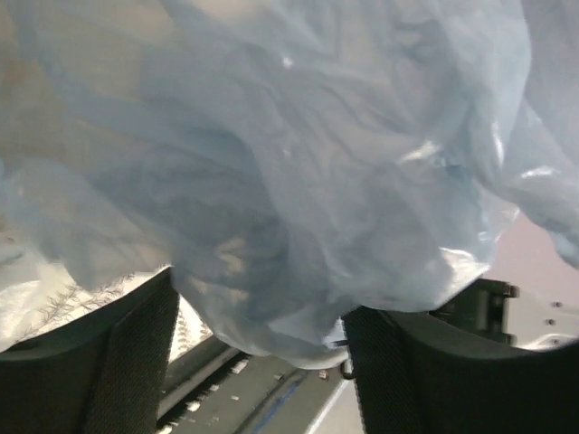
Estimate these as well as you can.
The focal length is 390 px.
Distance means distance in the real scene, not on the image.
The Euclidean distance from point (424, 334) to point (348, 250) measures 3.1 cm.
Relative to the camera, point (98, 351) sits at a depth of 7.5 cm.
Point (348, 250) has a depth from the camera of 10.5 cm.
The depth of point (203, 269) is 12.5 cm.
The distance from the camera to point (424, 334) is 8.2 cm.
